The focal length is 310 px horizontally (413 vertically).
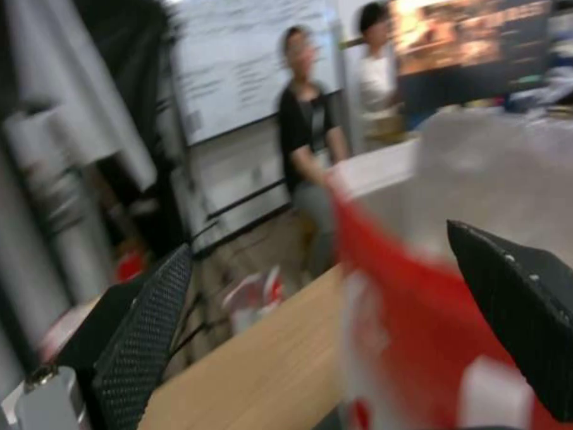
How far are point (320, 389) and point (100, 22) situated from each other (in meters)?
0.951

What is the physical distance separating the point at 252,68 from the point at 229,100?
0.277m

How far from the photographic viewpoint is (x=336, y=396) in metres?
0.467

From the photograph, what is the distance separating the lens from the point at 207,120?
8.029 feet

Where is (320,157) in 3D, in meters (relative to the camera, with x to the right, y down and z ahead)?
(0.211, -0.261, 1.895)

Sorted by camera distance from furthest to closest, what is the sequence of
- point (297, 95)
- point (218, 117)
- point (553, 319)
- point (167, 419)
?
point (218, 117) → point (297, 95) → point (167, 419) → point (553, 319)

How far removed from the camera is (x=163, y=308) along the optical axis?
9.9cm

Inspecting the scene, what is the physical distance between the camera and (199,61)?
2.307 metres

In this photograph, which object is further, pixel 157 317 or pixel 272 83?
pixel 272 83

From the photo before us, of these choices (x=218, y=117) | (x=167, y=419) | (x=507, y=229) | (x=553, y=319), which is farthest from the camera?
(x=218, y=117)

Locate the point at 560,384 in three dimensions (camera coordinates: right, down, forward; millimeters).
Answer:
(64, 29, 71)

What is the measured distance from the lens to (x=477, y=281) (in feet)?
0.332

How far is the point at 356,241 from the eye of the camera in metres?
0.265

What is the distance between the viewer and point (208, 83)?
238.4 cm

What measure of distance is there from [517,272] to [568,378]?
0.070 feet

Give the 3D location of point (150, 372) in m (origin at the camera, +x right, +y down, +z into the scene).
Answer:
(-0.039, 0.034, 0.090)

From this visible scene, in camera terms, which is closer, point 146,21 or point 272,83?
point 146,21

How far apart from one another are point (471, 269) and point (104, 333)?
0.113m

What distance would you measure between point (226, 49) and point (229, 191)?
94.8 cm

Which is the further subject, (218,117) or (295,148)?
(218,117)

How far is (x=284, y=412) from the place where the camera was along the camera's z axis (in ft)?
1.530

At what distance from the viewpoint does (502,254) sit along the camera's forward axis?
0.290 ft
